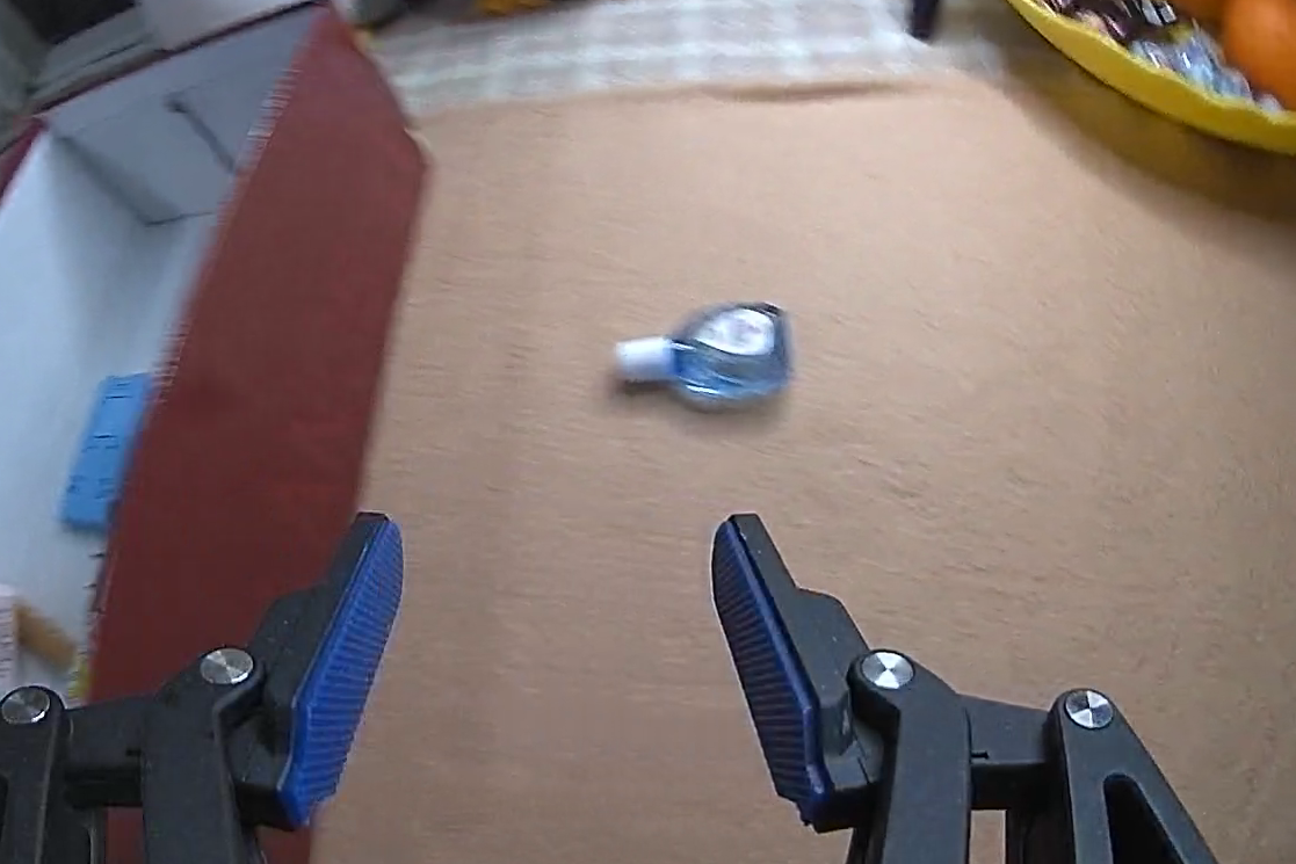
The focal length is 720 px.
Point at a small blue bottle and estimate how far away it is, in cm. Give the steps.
Position in the image: (709, 355)
Opposite edges: (613, 374), (789, 347)
Apparent size = √((789 − 613)² + (374 − 347)²) = 178 px
Physical size ≈ 5.9 cm
Distance from the camera = focal length × physical size / apparent size = 720 × 5.9 / 178 = 23.9 cm
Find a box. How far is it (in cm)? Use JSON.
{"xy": [286, 329], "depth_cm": 21.1}
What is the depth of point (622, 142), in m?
0.30
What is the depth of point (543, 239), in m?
0.29
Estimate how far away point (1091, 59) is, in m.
0.22
